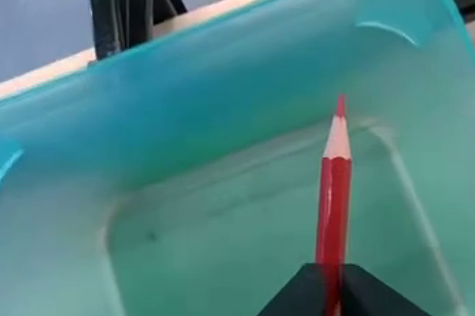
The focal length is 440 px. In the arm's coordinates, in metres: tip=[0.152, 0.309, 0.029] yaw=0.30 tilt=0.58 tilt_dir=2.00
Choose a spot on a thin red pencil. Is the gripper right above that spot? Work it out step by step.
Thin red pencil: at (333, 220)
Spot straight below the gripper: (338, 292)
Error right in the image ≈ -0.001 m
Error up in the image ≈ 0.014 m
Image right, in the arm's axes = (cos(yaw), sin(yaw)) = (cos(0.30), sin(0.30)) = (0.955, 0.296)
Image up, in the arm's axes = (-sin(yaw), cos(yaw)) = (-0.296, 0.955)
Move = error right × image right + error up × image up = -0.001 × (0.955, 0.296) + 0.014 × (-0.296, 0.955) = (-0.005, 0.013) m
Target = tip + move = (0.152, 0.309) + (-0.005, 0.013) = (0.147, 0.322) m
Distance to move = √((-0.005)² + 0.013²) = 0.014 m
Lined up (within 0.02 m)? 0.014 < 0.02, so yes
